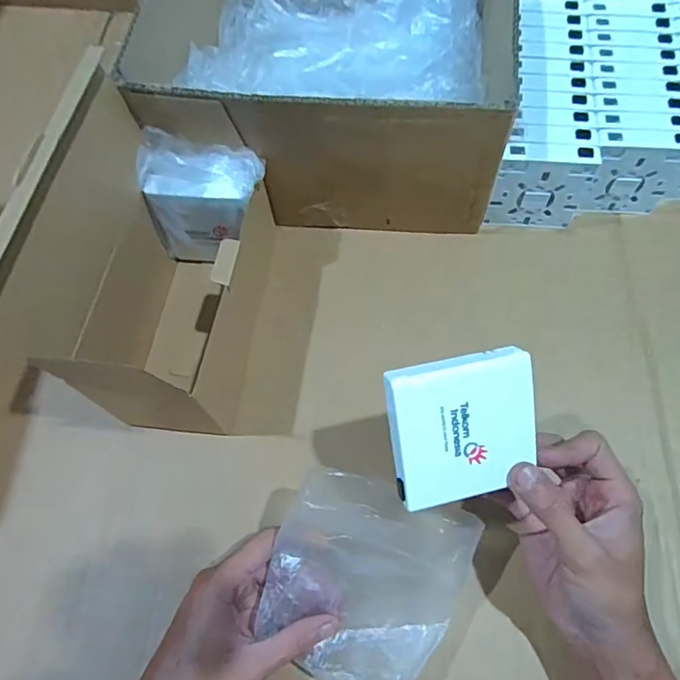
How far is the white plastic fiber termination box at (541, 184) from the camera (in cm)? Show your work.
Edges: (483, 225), (600, 157)
Real size ≈ 12.6 cm
Apparent size = sqrt((600 - 483)^2 + (225 - 157)^2) = 135 px
Focal length ≈ 510 px
Depth = focal length * real size / apparent size = 510 * 12.6 / 135 = 47.6 cm
